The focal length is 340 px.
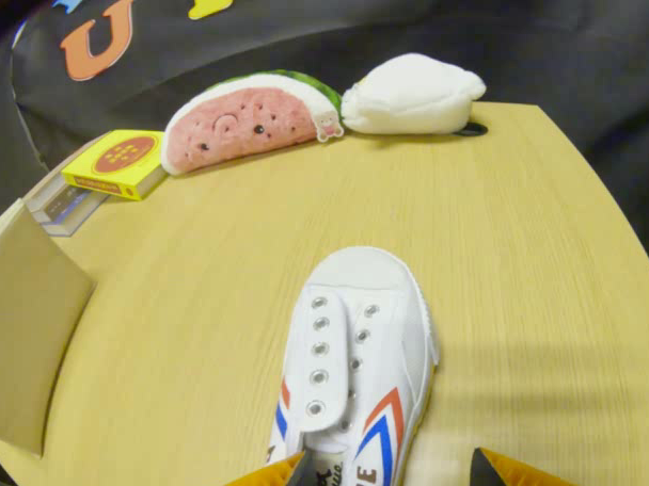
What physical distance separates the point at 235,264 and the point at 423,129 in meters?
0.303

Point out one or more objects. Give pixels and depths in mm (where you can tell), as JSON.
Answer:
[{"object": "white shoe", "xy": [357, 383], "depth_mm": 150}, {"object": "yellow box", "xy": [119, 161]}]

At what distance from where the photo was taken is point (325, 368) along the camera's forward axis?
0.495 ft

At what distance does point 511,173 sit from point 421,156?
11.4 centimetres

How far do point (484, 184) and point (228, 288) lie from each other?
26.5cm

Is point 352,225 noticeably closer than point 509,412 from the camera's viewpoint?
No

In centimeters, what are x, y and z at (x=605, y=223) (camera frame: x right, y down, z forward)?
(24.5, -3.5, 23.3)

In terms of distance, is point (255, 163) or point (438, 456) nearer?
point (438, 456)

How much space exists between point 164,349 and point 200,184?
12.71 inches

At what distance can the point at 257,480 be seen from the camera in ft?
0.322

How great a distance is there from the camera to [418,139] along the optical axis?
0.444 m

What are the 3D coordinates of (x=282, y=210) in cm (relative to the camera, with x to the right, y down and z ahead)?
(-4.7, -4.1, 37.3)

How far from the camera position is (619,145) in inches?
21.31

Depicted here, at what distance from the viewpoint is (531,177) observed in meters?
0.308

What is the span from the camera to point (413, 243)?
10.59 inches

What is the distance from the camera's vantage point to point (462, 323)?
0.197 meters

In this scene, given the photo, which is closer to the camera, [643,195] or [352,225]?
[352,225]

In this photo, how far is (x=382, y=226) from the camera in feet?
0.978
